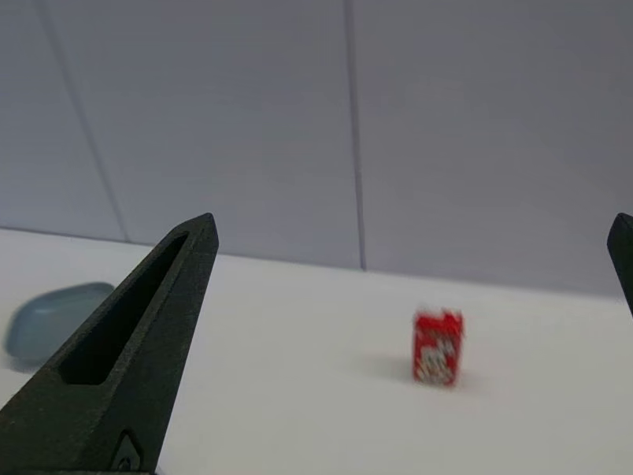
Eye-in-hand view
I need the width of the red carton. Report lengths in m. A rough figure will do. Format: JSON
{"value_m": 0.05}
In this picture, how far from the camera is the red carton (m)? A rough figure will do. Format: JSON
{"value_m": 0.55}
